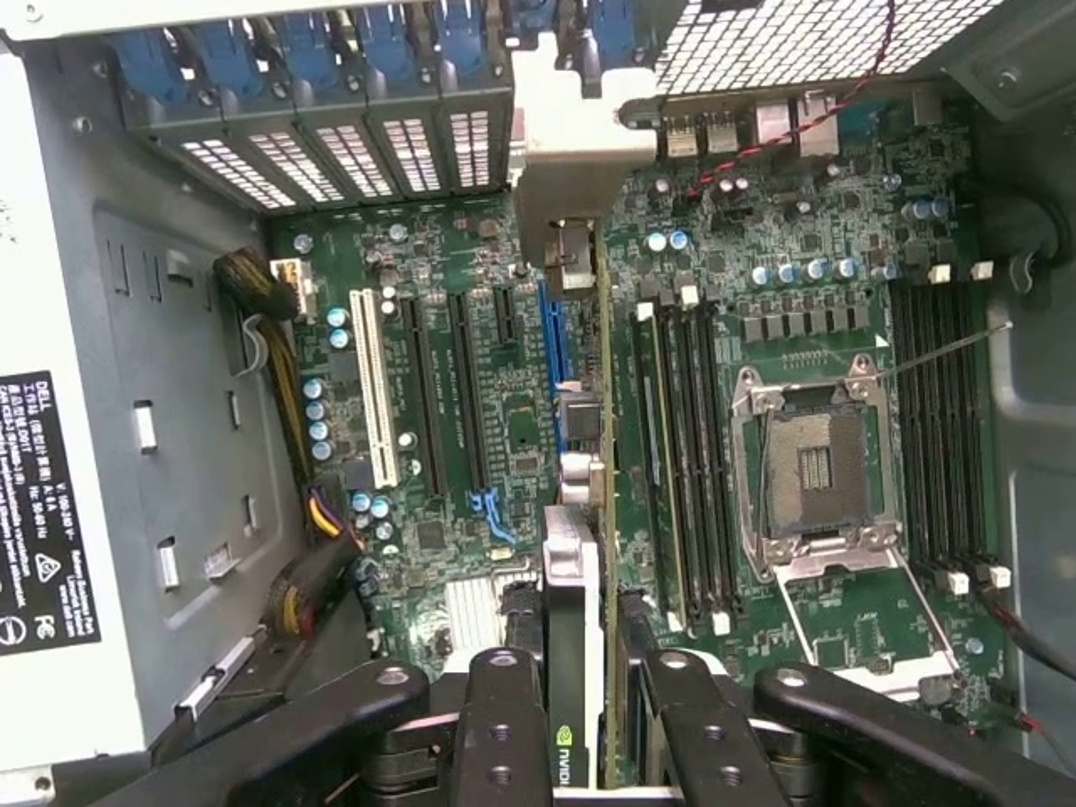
Which horizontal direction must the motherboard located at [770, 295] itself travel to be centred in the picture?
(1) left (2) right
-> (1)
Image-space vertical direction needed to move the square CPU socket onto the motherboard located at [770, 295]: up or down?
(1) up (2) down
-> (1)
Is the square CPU socket narrow enough for fingers limited to a 3 inches opening?
(1) Yes (2) No
-> (1)
